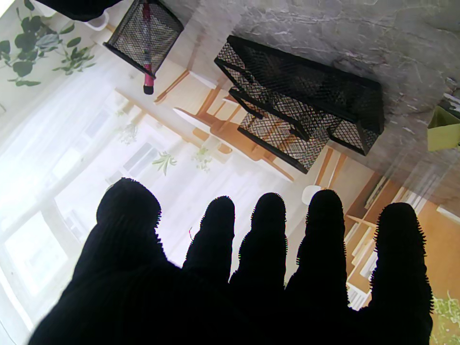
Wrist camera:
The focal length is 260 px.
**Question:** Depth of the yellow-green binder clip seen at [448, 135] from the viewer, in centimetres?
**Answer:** 22.0 cm

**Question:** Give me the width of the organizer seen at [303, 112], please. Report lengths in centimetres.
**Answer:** 11.7 cm

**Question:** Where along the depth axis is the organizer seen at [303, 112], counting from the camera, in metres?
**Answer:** 0.288 m

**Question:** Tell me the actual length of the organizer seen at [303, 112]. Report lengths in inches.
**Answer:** 7.3 in

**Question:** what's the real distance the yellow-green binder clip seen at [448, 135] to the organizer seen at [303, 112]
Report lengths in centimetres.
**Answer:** 13.5 cm

